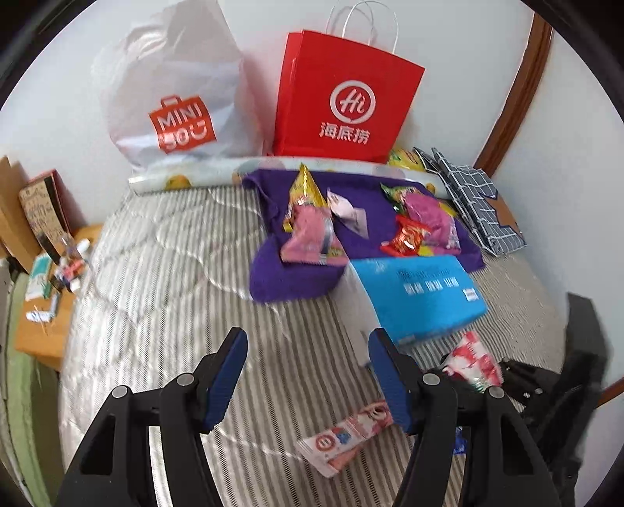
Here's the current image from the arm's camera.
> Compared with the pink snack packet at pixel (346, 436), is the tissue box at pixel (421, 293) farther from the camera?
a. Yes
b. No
a. Yes
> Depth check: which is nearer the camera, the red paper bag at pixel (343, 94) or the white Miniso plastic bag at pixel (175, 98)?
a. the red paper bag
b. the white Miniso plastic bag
b. the white Miniso plastic bag
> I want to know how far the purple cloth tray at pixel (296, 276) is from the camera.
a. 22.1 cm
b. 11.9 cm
a. 22.1 cm
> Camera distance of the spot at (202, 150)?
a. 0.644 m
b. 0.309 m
b. 0.309 m
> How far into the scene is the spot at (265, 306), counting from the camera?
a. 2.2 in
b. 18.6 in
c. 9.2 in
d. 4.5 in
c. 9.2 in
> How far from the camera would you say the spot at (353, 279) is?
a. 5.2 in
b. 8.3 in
b. 8.3 in
